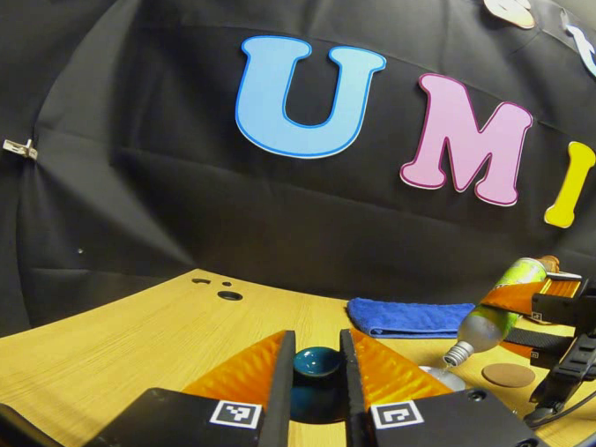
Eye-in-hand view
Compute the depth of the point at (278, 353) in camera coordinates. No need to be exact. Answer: It's about 118 mm away.
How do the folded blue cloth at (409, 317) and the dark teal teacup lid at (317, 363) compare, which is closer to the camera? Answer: Should be the dark teal teacup lid.
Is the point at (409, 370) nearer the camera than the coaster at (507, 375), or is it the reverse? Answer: The point at (409, 370), I think.
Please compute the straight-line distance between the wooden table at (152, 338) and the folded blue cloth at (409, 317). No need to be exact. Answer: Close to 465 mm.
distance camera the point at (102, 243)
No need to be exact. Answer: Roughly 558 mm.
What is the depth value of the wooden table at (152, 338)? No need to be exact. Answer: I'd say 306 mm.
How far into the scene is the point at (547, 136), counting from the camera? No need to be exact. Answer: Roughly 525 mm from the viewpoint.
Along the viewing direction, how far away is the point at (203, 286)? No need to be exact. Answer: Looks like 590 mm.
